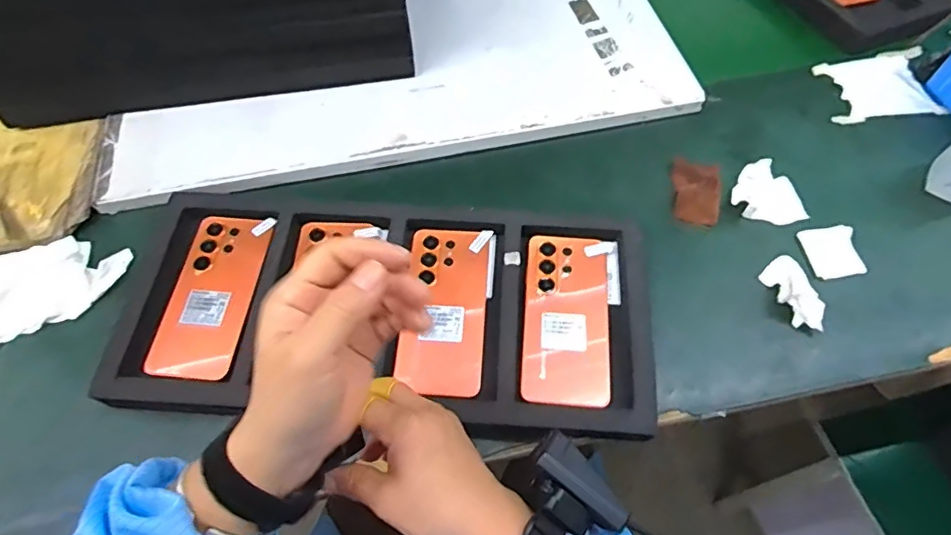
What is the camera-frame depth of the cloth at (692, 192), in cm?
61.7
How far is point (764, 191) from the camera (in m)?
0.599
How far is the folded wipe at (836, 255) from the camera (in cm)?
57.1
